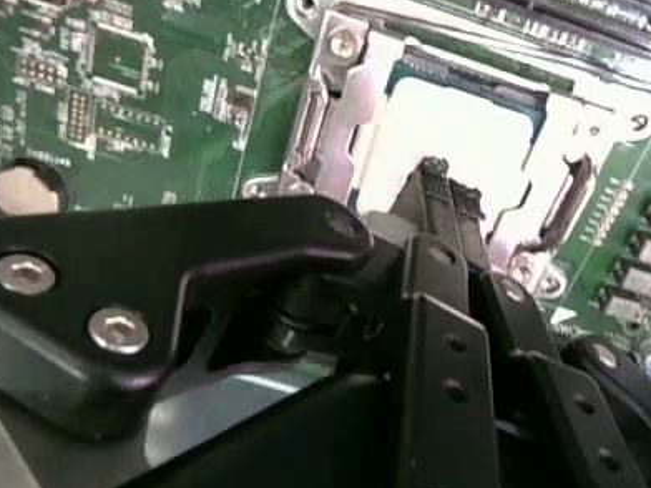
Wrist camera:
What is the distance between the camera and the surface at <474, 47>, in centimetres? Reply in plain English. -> Close to 16.8 centimeters.
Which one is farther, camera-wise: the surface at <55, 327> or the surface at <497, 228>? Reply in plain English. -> The surface at <497, 228>, it's more distant.
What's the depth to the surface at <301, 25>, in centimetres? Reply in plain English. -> I'd say 17.2 centimeters.
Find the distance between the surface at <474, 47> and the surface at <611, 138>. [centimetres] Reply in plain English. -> It comes to 4.5 centimeters.
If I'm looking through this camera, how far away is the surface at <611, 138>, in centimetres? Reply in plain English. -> Roughly 17.3 centimeters from the viewpoint.
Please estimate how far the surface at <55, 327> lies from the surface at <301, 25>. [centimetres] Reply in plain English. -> Roughly 12.3 centimeters in a straight line.
